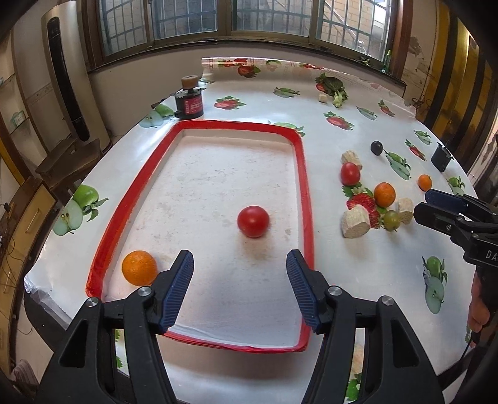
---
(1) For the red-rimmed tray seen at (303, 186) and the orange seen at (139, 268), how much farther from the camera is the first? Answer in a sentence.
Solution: Behind the orange seen at (139, 268), at a greater camera distance, sits the red-rimmed tray seen at (303, 186), by 7.1 centimeters.
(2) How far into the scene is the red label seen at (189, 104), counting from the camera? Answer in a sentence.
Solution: The estimated depth of the red label seen at (189, 104) from the camera is 34.1 centimeters.
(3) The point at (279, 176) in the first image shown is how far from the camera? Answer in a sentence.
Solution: The z-distance from the camera to the point at (279, 176) in the first image shown is 25.5 centimeters.
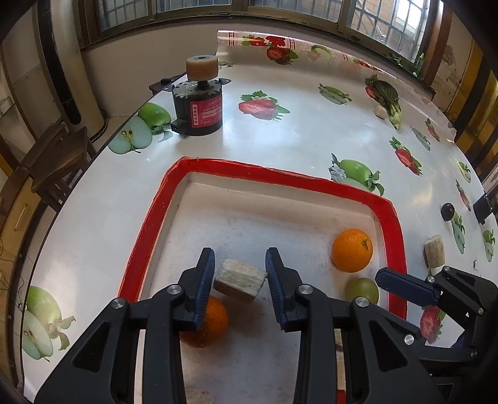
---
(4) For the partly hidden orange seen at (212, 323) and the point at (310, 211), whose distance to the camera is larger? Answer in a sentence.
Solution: Between the partly hidden orange seen at (212, 323) and the point at (310, 211), the one lying at greater depth is the point at (310, 211).
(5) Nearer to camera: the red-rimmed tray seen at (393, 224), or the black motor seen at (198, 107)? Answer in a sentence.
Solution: Of the red-rimmed tray seen at (393, 224) and the black motor seen at (198, 107), the shallower in depth is the red-rimmed tray.
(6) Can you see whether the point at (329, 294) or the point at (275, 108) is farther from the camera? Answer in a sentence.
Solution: In this photo, of the point at (329, 294) and the point at (275, 108), the more distant one is the point at (275, 108).
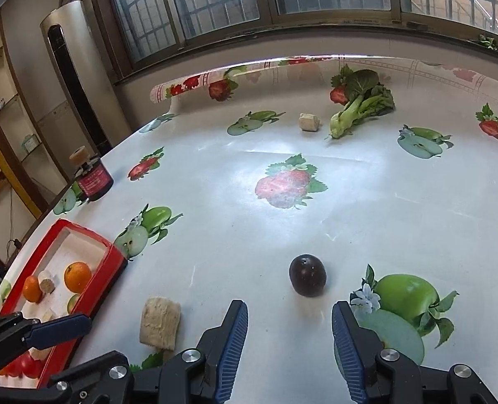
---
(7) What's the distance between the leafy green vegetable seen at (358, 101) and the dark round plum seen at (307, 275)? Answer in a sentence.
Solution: In the real scene, the leafy green vegetable seen at (358, 101) and the dark round plum seen at (307, 275) are separated by 28.4 centimeters, point to point.
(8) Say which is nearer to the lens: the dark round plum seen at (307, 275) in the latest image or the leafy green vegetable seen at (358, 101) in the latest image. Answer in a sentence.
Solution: For the dark round plum seen at (307, 275) in the latest image versus the leafy green vegetable seen at (358, 101) in the latest image, closer to the camera is the dark round plum.
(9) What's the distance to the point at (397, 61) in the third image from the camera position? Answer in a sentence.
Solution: The camera is separated from the point at (397, 61) in the third image by 32.1 centimeters.
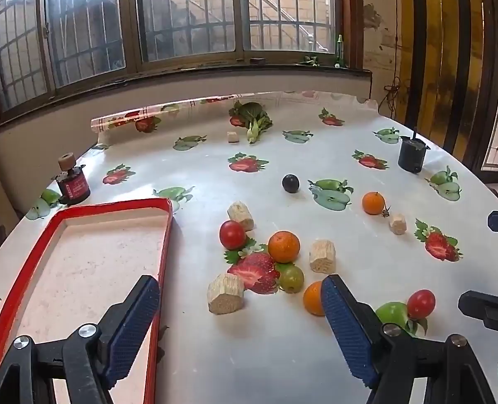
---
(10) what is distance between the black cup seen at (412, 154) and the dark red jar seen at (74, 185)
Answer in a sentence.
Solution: The dark red jar seen at (74, 185) lies at a distance from the black cup seen at (412, 154) of about 66.0 centimeters.
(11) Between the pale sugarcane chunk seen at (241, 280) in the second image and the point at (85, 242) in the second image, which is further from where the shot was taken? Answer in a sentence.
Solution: Measured from the camera, the farther of the point at (85, 242) in the second image and the pale sugarcane chunk seen at (241, 280) in the second image is the point at (85, 242) in the second image.
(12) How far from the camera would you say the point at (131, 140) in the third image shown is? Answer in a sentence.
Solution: The camera sees the point at (131, 140) in the third image shown at a depth of 52.9 centimeters.
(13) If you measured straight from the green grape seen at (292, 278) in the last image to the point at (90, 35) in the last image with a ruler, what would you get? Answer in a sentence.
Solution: Taking depth into account, the green grape seen at (292, 278) in the last image and the point at (90, 35) in the last image are 184.7 centimeters apart.
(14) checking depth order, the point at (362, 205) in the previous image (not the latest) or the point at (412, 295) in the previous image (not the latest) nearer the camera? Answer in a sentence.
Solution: When the point at (362, 205) in the previous image (not the latest) and the point at (412, 295) in the previous image (not the latest) are compared by distance to the camera, the closer is the point at (412, 295) in the previous image (not the latest).
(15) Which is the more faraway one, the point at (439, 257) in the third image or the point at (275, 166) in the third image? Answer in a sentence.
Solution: Seen from the camera, of the point at (439, 257) in the third image and the point at (275, 166) in the third image the further one is the point at (275, 166) in the third image.
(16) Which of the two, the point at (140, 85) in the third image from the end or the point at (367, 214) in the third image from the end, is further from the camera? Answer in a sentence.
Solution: From the camera's viewpoint, the farther of the point at (140, 85) in the third image from the end and the point at (367, 214) in the third image from the end is the point at (140, 85) in the third image from the end.
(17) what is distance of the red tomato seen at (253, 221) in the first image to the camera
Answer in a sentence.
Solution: The z-distance from the camera to the red tomato seen at (253, 221) in the first image is 18.2 centimeters.
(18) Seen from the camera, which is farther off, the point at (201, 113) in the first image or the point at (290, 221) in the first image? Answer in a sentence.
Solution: Of the two, the point at (201, 113) in the first image and the point at (290, 221) in the first image, the farther is the point at (201, 113) in the first image.
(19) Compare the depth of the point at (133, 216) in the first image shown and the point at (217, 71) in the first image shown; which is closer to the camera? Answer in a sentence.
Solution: Of the point at (217, 71) in the first image shown and the point at (133, 216) in the first image shown, the one nearer the lens is the point at (133, 216) in the first image shown.
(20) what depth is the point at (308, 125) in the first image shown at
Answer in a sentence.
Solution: Looking through the camera, the point at (308, 125) in the first image shown is about 35.8 centimeters away.
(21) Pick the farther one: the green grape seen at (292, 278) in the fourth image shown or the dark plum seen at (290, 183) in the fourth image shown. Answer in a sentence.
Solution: Of the green grape seen at (292, 278) in the fourth image shown and the dark plum seen at (290, 183) in the fourth image shown, the camera is farther from the dark plum.
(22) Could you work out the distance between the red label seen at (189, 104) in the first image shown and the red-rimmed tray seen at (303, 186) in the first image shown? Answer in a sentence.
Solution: As the crow flies, the red label seen at (189, 104) in the first image shown to the red-rimmed tray seen at (303, 186) in the first image shown is 28.2 centimeters.
